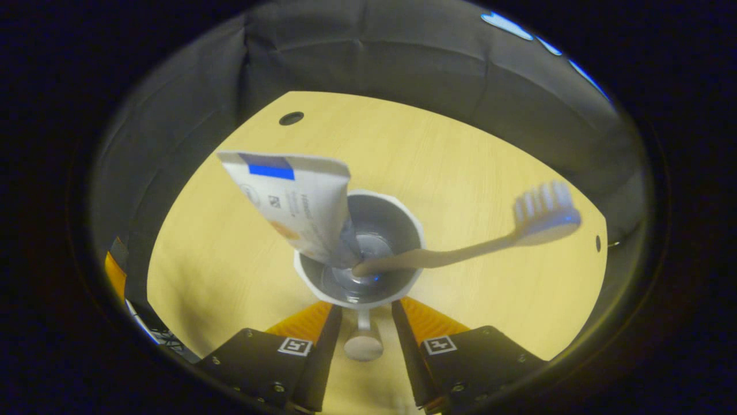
What's the depth of the light wooden desktop at (449, 155) in this frame?
A) 20.5 centimetres
B) 40.5 centimetres
C) 28.8 centimetres
D) 57.0 centimetres
Answer: C
What's the depth of the point at (484, 289) in this frame?
A) 41.0 centimetres
B) 87.8 centimetres
C) 19.2 centimetres
D) 187.8 centimetres
Answer: C
What's the depth of the point at (412, 85) in this frame?
A) 68.7 centimetres
B) 35.0 centimetres
Answer: B
What's the depth of the point at (235, 316) in this frame?
A) 16.8 centimetres
B) 3.7 centimetres
C) 7.9 centimetres
D) 35.7 centimetres
Answer: A
What's the depth of the point at (322, 313) in this frame?
A) 21.7 centimetres
B) 10.6 centimetres
Answer: B
What's the depth of the point at (395, 93) in this frame?
A) 26.9 centimetres
B) 18.3 centimetres
C) 12.5 centimetres
D) 39.4 centimetres
Answer: D
Let me know the depth of the point at (357, 139).
A) 84.6 centimetres
B) 143.7 centimetres
C) 49.8 centimetres
D) 29.3 centimetres
Answer: D
How far into the scene is the point at (474, 136), counting from the camera?
A) 32.1 centimetres
B) 14.7 centimetres
Answer: A
